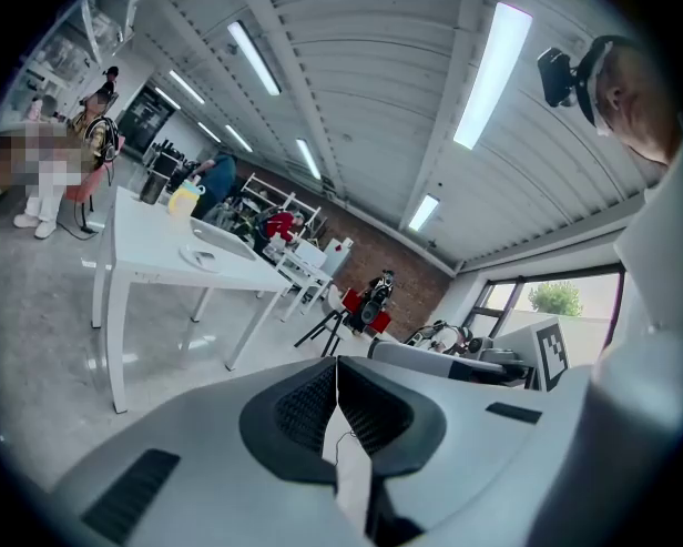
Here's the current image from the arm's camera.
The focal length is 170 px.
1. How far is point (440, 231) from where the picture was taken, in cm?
323.2 cm
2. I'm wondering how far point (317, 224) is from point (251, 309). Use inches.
130.3 in
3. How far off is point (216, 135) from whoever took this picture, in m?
4.028 m
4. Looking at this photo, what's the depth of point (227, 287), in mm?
553 mm
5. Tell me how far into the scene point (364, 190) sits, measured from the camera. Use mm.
3740 mm
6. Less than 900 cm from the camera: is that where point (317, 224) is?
yep
